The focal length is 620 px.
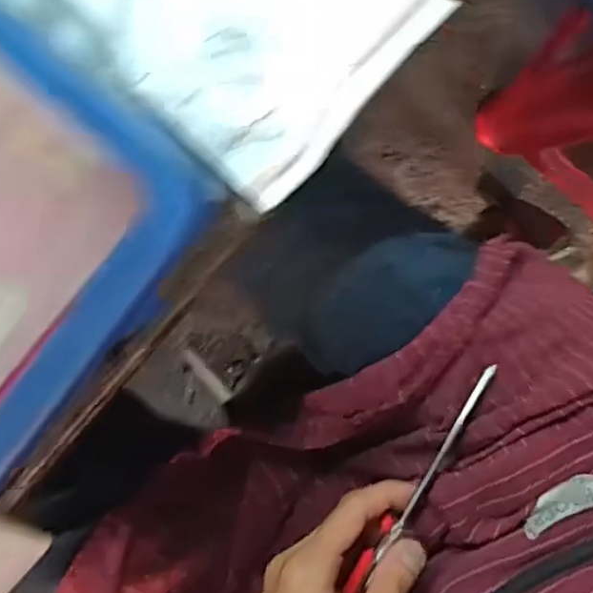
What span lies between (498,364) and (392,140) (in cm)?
58.0

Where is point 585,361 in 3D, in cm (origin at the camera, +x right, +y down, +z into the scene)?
(17.6, 4.0, 36.0)

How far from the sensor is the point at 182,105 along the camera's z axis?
0.278m

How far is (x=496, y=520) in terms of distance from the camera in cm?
37.1

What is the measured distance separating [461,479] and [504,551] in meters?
0.043

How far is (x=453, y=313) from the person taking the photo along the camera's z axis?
35.3 cm

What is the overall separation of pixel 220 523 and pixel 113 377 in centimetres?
16.6

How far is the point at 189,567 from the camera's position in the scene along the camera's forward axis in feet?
1.458

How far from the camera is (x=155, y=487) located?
0.447 metres

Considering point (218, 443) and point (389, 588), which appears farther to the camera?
point (218, 443)

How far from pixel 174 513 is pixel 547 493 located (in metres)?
0.231

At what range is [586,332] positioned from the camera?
37.5 cm

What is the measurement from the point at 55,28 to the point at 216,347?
28.96 inches

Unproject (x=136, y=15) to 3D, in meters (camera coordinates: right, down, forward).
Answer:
(-0.067, -0.122, 0.268)

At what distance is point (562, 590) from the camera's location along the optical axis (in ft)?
1.104

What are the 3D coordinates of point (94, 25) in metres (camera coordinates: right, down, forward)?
(-0.082, -0.116, 0.267)

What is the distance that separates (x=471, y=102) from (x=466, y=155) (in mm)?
80

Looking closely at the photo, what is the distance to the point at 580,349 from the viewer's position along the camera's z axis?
1.197 feet

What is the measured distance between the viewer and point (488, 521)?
372mm
